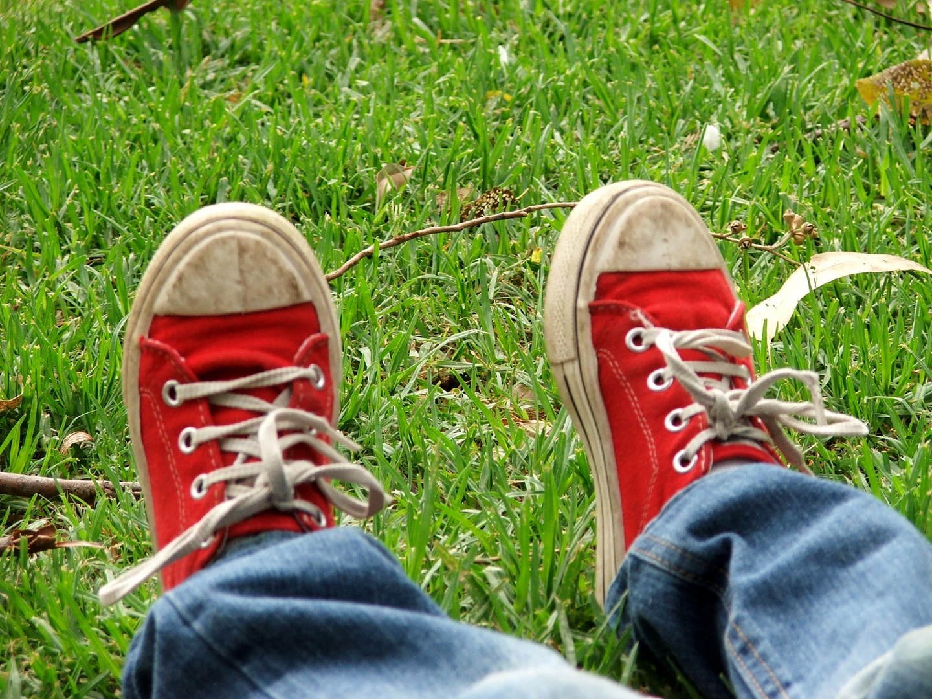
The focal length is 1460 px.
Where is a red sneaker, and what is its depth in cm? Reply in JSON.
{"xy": [660, 359], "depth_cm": 70.1}
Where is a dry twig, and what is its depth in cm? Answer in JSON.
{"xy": [442, 229], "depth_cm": 83.2}
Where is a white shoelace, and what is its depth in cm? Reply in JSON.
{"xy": [259, 474], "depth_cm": 63.4}
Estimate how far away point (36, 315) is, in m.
0.792
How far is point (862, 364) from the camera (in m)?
0.750
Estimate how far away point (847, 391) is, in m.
0.739
